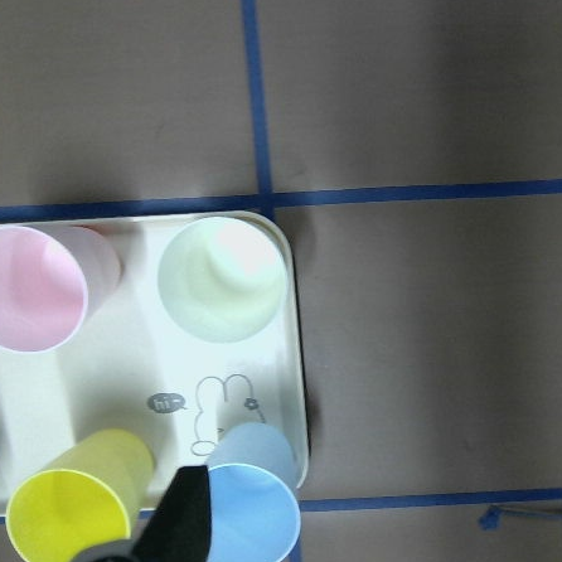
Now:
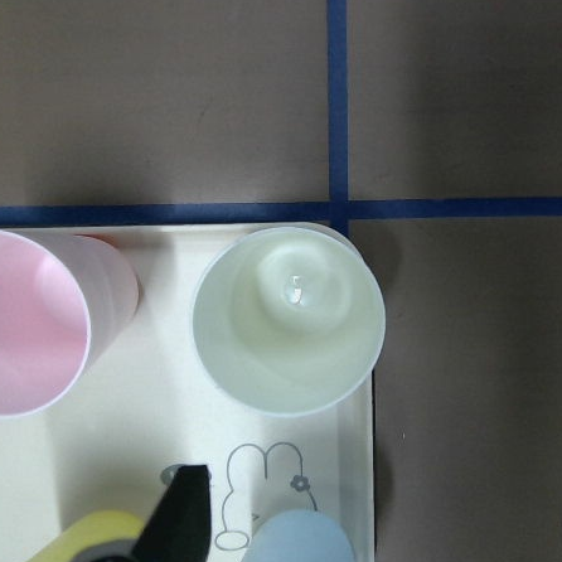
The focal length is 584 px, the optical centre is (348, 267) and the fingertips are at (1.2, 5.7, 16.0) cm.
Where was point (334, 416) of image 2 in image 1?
[273, 354]
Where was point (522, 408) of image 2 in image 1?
[411, 344]
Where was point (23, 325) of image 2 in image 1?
[36, 293]
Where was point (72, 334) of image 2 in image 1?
[73, 298]
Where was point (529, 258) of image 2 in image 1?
[409, 232]
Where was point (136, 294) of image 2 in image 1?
[118, 268]
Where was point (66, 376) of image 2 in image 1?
[69, 327]
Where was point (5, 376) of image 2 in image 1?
[26, 326]
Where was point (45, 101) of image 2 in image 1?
[40, 127]
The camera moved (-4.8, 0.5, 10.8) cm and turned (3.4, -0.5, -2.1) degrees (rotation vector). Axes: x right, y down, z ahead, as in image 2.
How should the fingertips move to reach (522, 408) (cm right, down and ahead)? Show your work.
Match in image 1: (411, 344)
Lens distortion: small
Corrected for the turn = (411, 344) rotated by (-3.4, 0.5, 2.1) degrees = (413, 382)
Parallax in x = 413 − 522 = -109 px
Pixels from centre = 413 − 348 = 65 px
Depth = (focal length × move right − pixels from centre × move ahead) / parallax = (584 × (-4.8) − 65 × 10.8) / (-109) = (-2803.2 − 702) / (-109) = -3505.2 / (-109) = 32.2 cm
Right of the camera = (x − centre x) × depth / focal length = (522 − 348) × 32.2 / 584 = 9.6 cm
Down from the camera = (y − centre y) × depth / focal length = (408 − 267) × 32.2 / 584 = 7.8 cm
From the fingertips = (right, down, depth) − fingertips = (9.6, 7.8, 32.2) − (1.2, 5.7, 16.0) = (8.4, 2.1, 16.2) cm
Between the fingers? no
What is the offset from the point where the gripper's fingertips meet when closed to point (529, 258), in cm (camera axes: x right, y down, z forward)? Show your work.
Match in image 1: (409, 232)
Lens distortion: small
Corrected for the turn = (409, 232) rotated by (-3.4, 0.5, 2.1) degrees = (415, 269)
Parallax in x = 415 − 529 = -114 px
Pixels from centre = 415 − 348 = 67 px
Depth = (focal length × move right − pixels from centre × move ahead) / parallax = (584 × (-4.8) − 67 × 10.8) / (-114) = (-2803.2 − 723.6) / (-114) = -3526.8 / (-114) = 30.9 cm
Right of the camera = (x − centre x) × depth / focal length = (529 − 348) × 30.9 / 584 = 9.6 cm
Down from the camera = (y − centre y) × depth / focal length = (258 − 267) × 30.9 / 584 = -0.5 cm
From the fingertips = (right, down, depth) − fingertips = (9.6, -0.5, 30.9) − (1.2, 5.7, 16.0) = (8.4, -6.2, 14.9) cm
Between the fingers? no
